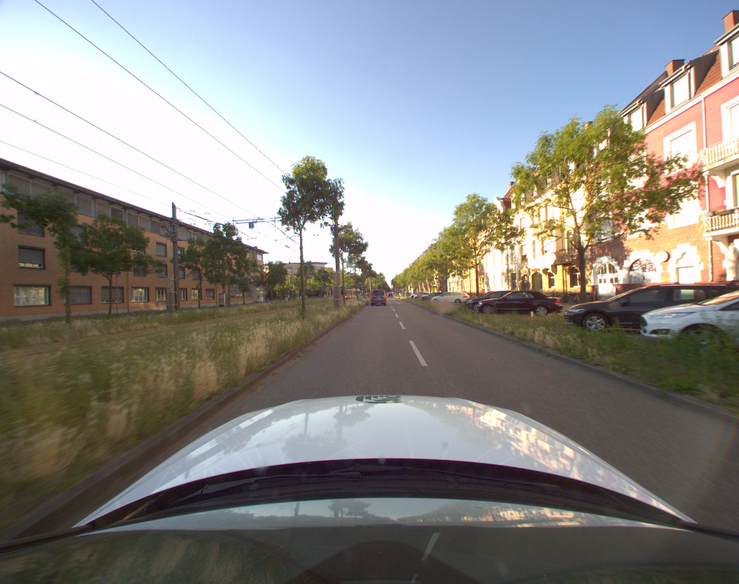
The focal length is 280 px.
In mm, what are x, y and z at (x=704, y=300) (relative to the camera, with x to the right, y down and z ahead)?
(7427, 230, 6218)

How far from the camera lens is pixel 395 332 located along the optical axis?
10.5m

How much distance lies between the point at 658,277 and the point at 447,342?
18272 millimetres

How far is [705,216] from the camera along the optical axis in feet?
45.4

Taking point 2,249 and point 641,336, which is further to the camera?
point 2,249

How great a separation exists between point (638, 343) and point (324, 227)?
39.6 feet

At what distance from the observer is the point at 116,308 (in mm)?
34051

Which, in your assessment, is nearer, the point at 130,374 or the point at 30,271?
the point at 130,374

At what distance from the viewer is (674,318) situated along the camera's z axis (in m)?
6.07

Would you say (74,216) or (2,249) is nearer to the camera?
(74,216)

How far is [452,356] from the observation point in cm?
659

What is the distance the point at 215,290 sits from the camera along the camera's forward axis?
178 feet

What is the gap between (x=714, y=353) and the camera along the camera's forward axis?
194 inches

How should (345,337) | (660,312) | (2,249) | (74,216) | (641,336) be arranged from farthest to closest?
(2,249) > (74,216) > (345,337) > (660,312) > (641,336)

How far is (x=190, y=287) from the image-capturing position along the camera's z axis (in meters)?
47.2

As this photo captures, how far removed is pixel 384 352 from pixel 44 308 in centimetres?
3783

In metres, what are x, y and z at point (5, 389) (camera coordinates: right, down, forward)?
(-3.53, 0.94, 2.64)

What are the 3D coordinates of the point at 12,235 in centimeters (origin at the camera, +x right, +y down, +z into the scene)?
(-3238, -481, 2472)

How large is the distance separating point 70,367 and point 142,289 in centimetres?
4422

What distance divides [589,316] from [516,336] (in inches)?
104

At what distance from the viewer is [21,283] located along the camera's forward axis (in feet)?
82.8

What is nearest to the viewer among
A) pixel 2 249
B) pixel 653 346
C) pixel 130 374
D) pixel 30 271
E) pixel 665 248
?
pixel 130 374

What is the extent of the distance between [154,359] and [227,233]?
80.8 ft
